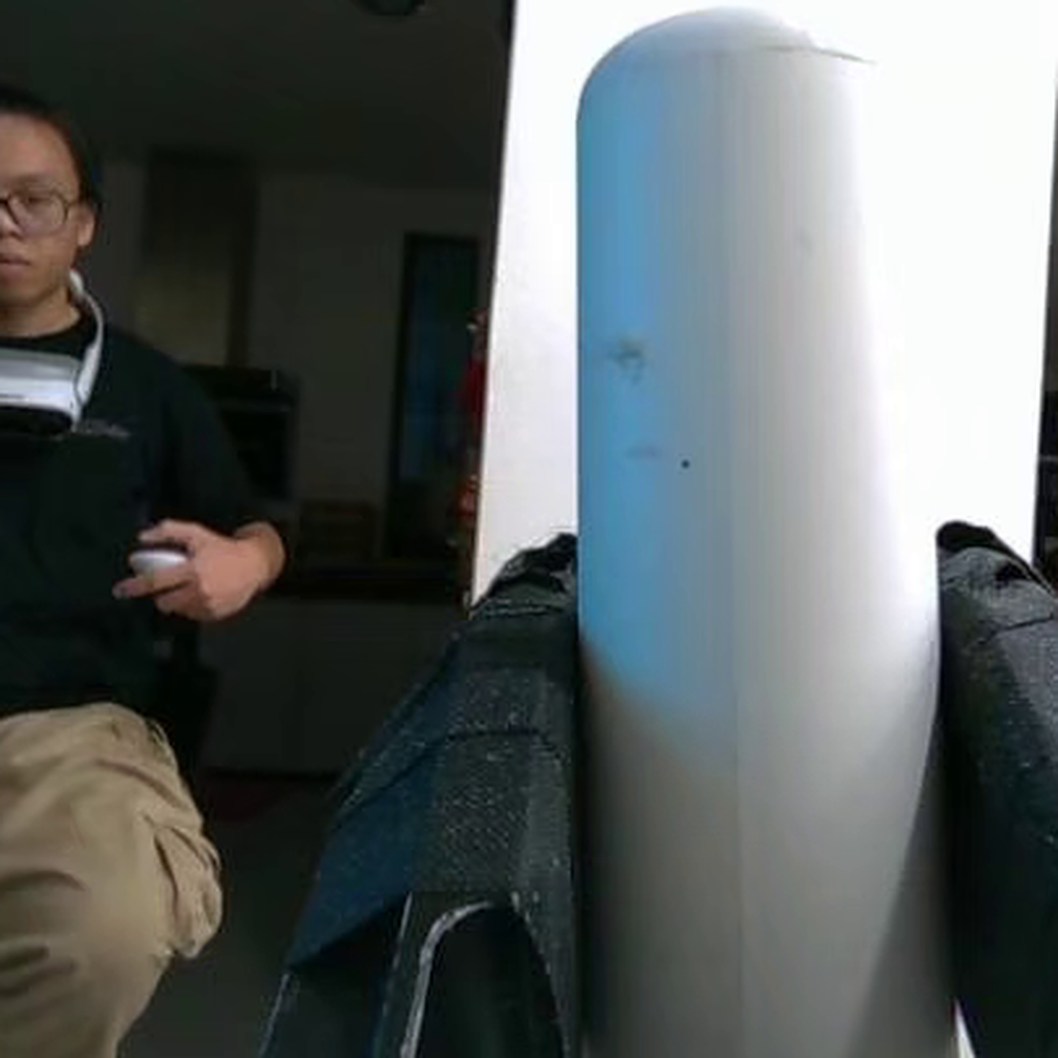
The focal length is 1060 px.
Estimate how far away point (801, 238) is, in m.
0.07
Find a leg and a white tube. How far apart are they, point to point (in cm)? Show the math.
Leg: at (76, 850), depth ≈ 108.5 cm
White tube: at (762, 446), depth ≈ 7.3 cm
Offset across the image ≈ 73.1 cm
Depth offset = 108.5 − 7.3 = 101.2 cm
Distance = √(offset across the image² + depth offset²) = √(73.1² + 101.2²) = 124.8 cm
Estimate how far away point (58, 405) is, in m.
1.21
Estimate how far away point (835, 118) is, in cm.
7.6
